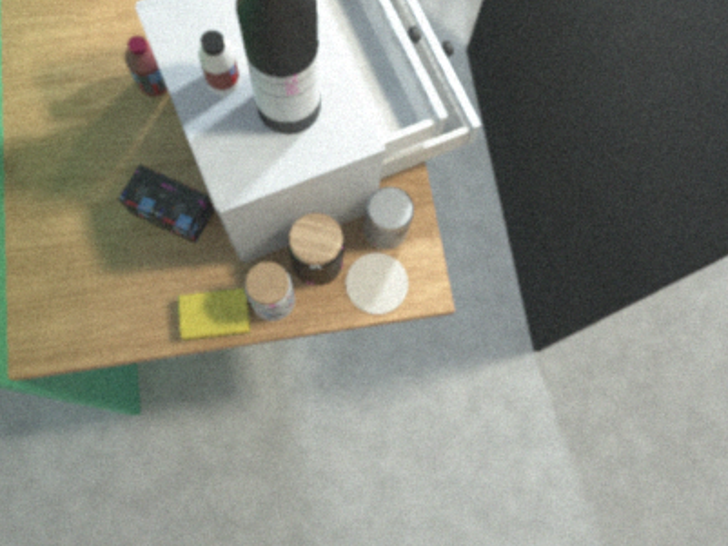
> depth of the coaster near (376, 283)
Options: 119.5 centimetres | 258.2 centimetres
119.5 centimetres
> The sponge near (213, 314) — depth?
Options: 69.0 centimetres | 114.4 centimetres | 41.6 centimetres | 25.1 centimetres
114.4 centimetres
> Of the point at (609, 158) and the can near (387, 218), which one is farther from the camera?
Options: the point at (609, 158) | the can near (387, 218)
the point at (609, 158)
> Which sits in front relative to the camera, the point at (267, 238) or the bottle near (218, 64)?
Options: the point at (267, 238) | the bottle near (218, 64)
the bottle near (218, 64)
> How far back from the lens is the point at (329, 508)?
Options: 188.8 centimetres | 124.6 centimetres | 54.2 centimetres | 82.2 centimetres
188.8 centimetres
> Can you tell if the point at (187, 218) is more than 270 centimetres away from the camera?
Options: No | Yes
No
